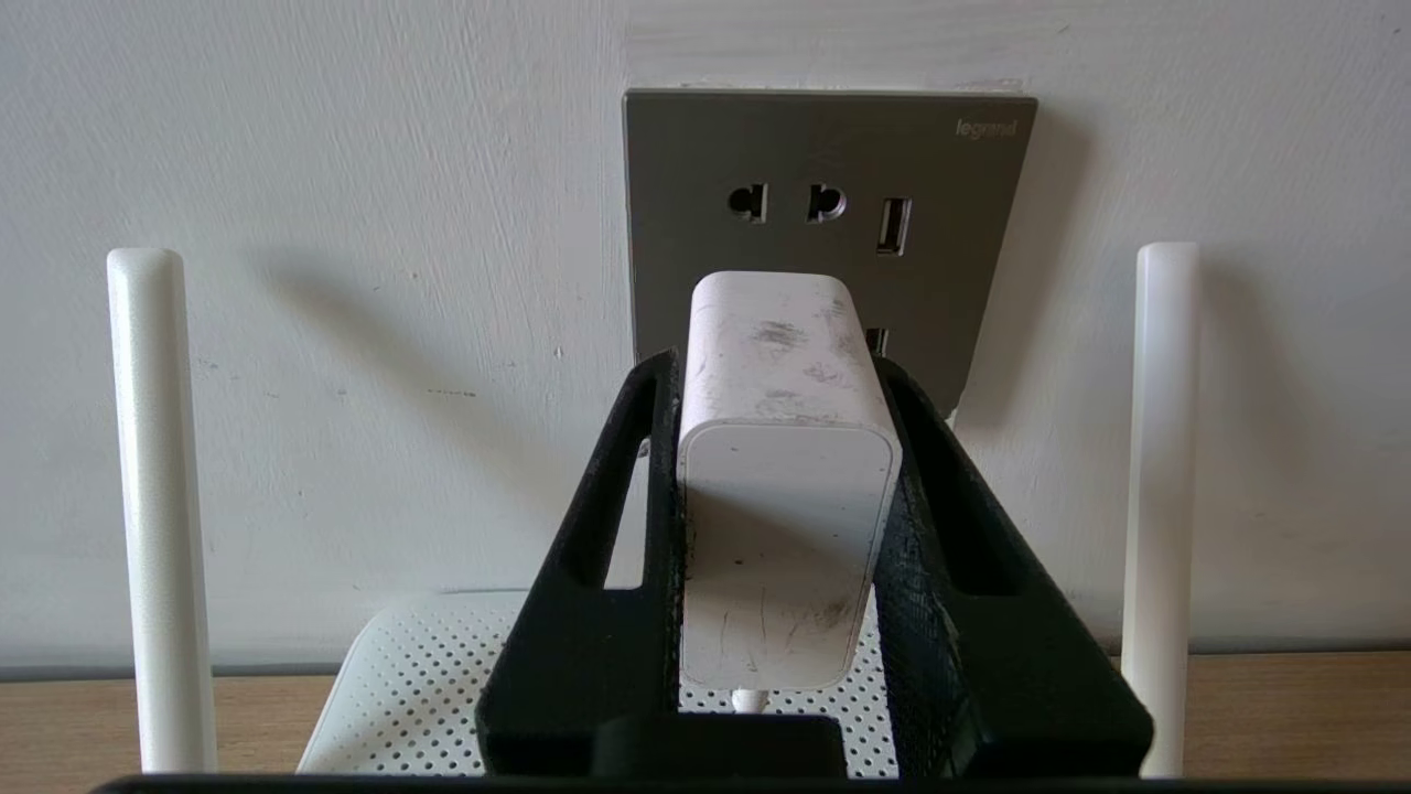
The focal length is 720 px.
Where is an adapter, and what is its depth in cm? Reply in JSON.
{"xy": [786, 484], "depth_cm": 9.7}
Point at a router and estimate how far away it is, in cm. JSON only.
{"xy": [419, 674], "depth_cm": 20.5}
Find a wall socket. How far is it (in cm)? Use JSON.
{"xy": [937, 165], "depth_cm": 15.9}
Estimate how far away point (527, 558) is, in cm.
22.9
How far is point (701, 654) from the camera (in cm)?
11.3
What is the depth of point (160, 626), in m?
0.16
